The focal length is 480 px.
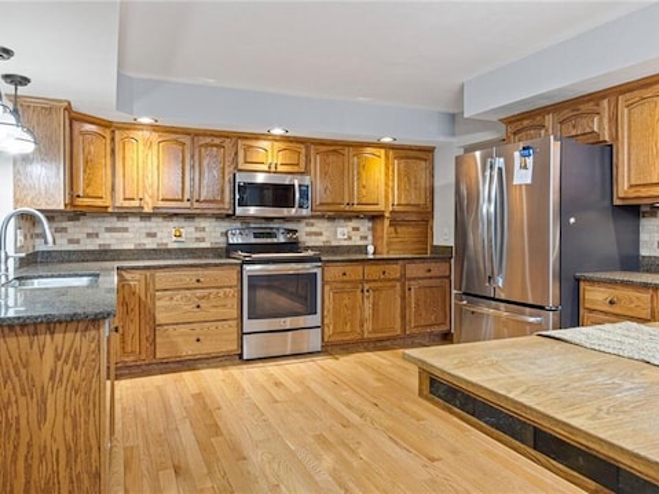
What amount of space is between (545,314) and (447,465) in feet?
3.83

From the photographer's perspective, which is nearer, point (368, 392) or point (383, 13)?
point (383, 13)

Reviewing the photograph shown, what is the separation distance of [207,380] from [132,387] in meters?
0.51

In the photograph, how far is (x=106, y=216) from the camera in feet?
13.0

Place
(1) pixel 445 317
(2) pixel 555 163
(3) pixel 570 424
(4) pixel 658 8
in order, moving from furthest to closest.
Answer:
(1) pixel 445 317 > (2) pixel 555 163 > (4) pixel 658 8 > (3) pixel 570 424

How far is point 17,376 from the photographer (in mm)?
1538

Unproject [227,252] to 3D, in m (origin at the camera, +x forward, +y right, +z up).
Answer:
(4.35, -0.93, -0.05)

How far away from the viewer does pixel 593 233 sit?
3022 mm

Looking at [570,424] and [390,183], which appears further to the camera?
[390,183]

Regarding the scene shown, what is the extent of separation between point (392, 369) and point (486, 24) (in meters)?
2.46

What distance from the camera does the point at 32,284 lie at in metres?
2.70

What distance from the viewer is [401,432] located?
2.62 metres

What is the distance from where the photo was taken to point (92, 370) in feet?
5.33

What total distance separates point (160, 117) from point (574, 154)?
2833 millimetres

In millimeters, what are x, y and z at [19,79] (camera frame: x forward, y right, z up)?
(2636, -1747, 947)

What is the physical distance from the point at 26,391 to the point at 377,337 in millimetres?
3225

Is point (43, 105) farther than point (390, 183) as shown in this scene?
No

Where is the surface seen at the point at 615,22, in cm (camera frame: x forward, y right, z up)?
(264, 153, 120)

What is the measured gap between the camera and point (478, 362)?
1056mm

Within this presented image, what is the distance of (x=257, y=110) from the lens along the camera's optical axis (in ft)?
12.6

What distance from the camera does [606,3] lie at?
96.1 inches

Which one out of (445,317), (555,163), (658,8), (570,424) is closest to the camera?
(570,424)

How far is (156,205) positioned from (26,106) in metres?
1.13
